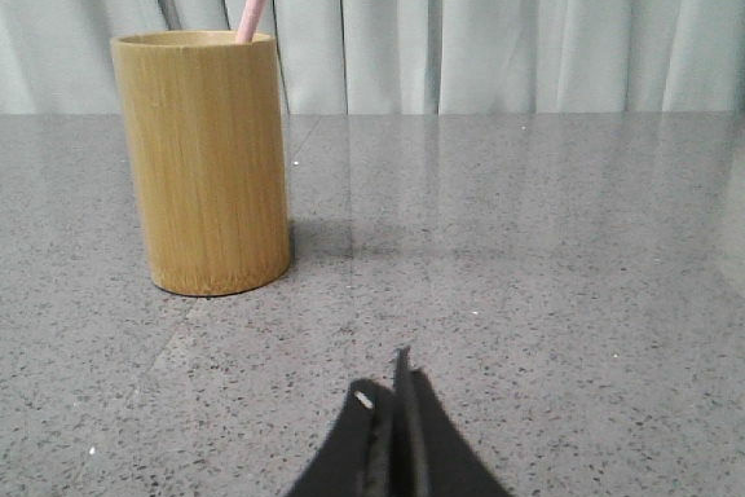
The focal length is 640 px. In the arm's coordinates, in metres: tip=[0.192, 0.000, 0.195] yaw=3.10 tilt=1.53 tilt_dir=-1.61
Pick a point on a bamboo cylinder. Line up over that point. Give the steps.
Bamboo cylinder: at (210, 158)
Going straight down, the gripper lands: below the picture
Offset right in the picture ≈ -0.088 m
Offset up in the picture ≈ 0.213 m
Picture right, in the arm's axes = (cos(yaw), sin(yaw)) = (cos(3.10), sin(3.10)) = (-0.999, 0.042)
Picture up, in the arm's axes = (-sin(yaw), cos(yaw)) = (-0.042, -0.999)
Move = offset right × picture right + offset up × picture up = -0.088 × (-0.999, 0.042) + 0.213 × (-0.042, -0.999) = (0.079, -0.216) m
New position = tip + move = (0.192, 0.000) + (0.079, -0.216) = (0.271, -0.216) m
Length of the move = √(0.079² + (-0.216)²) = 0.230 m
Already lined up (within 0.02 m)? 0.230 ≥ 0.02, so no
